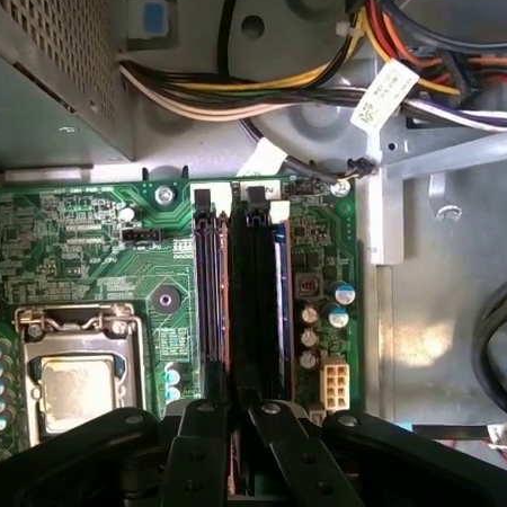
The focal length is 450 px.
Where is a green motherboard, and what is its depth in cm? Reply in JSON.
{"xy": [2, 316], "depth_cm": 18.8}
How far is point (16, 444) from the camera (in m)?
0.19
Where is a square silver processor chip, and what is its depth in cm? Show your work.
Pixel: (77, 383)
Opposite edges: (43, 396), (115, 391)
Span in pixels = √((115 − 43)² + (396 − 391)²) = 72 px
Real span ≈ 3.0 cm
Distance from the camera = focal length × real span / span in pixels = 450 × 3.0 / 72 = 18.8 cm
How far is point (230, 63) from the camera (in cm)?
18.9
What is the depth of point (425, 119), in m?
0.17
